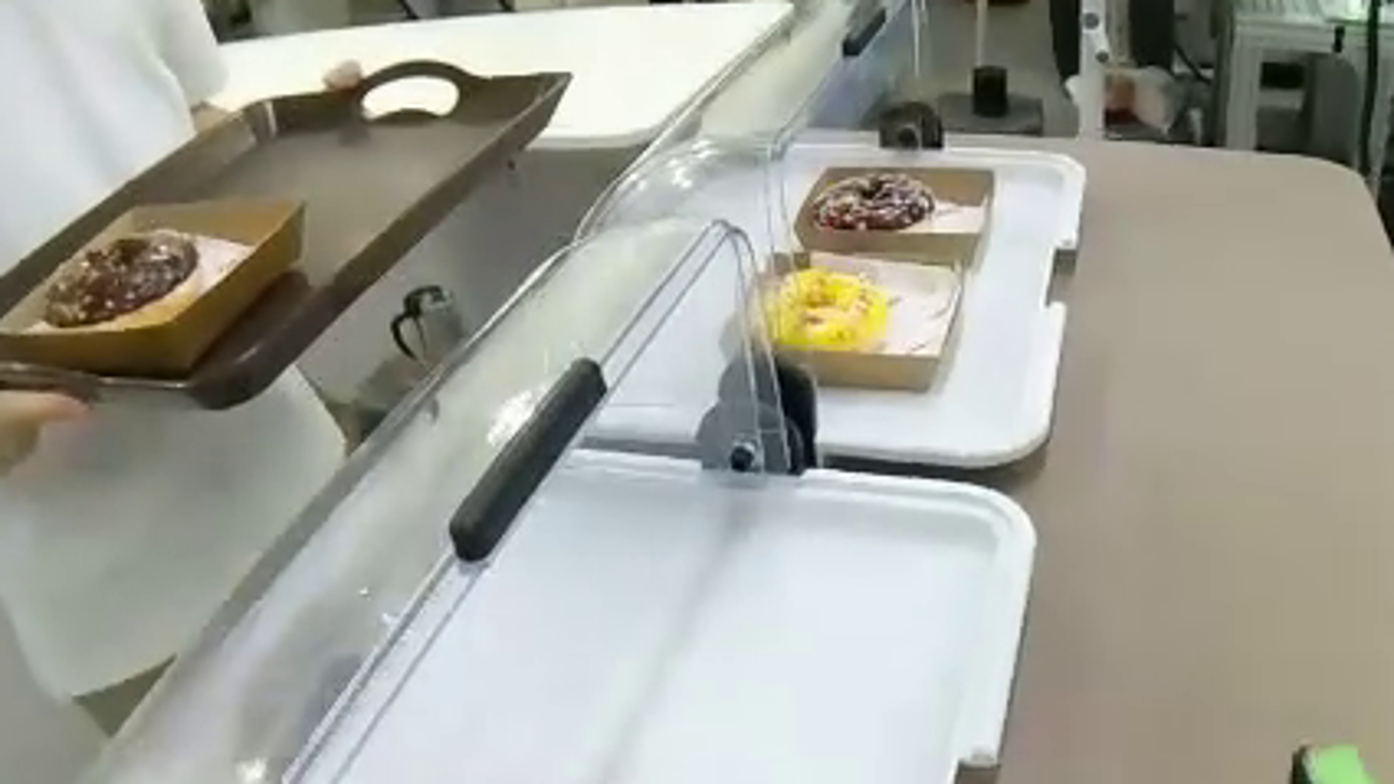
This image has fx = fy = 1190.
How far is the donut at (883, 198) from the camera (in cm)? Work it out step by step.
True size ≈ 8.7 cm
Edges: (818, 201), (933, 201)
Size in the image = 933 - 818 = 115 px
Depth = focal length × true size / size in the image = 1190 × 8.7 / 115 = 90.0 cm
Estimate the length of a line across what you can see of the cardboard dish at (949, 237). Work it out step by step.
True size ≈ 14.8 cm
Edges: (804, 200), (990, 219)
Size in the image = √((990 - 804)² + (219 - 200)²) = 187 px
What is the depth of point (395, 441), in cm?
41.4
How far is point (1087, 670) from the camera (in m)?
0.540
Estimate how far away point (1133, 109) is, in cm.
255.2
